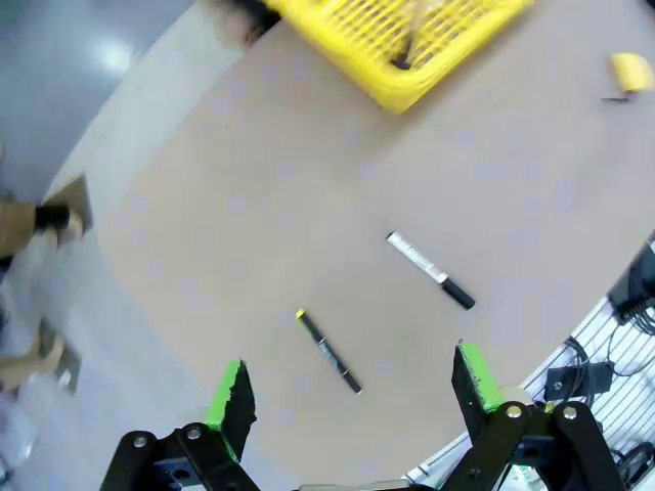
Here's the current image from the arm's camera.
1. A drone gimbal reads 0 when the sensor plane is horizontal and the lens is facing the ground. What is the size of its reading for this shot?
9°
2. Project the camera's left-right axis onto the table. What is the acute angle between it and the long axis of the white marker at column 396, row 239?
40°
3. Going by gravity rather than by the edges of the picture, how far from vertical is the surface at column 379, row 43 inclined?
88°
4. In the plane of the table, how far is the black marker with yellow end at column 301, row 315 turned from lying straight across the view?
54°
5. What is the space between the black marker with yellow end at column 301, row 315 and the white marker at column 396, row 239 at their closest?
137 mm
